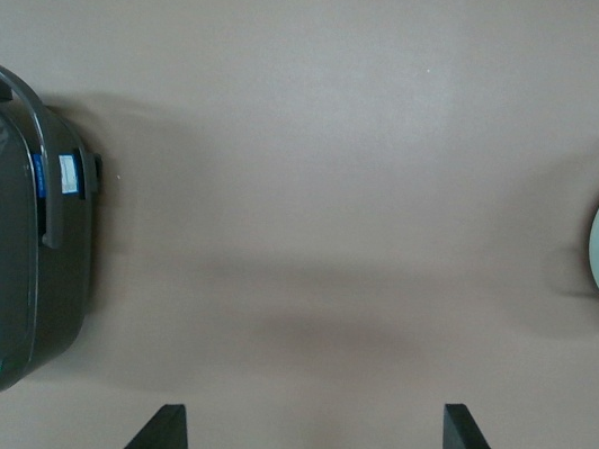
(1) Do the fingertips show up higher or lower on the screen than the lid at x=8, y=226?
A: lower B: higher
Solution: A
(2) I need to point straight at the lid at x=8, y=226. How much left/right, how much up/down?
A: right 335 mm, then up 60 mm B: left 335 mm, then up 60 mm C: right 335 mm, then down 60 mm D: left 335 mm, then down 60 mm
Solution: B
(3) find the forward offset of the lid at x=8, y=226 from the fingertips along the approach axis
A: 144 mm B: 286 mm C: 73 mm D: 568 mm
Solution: B
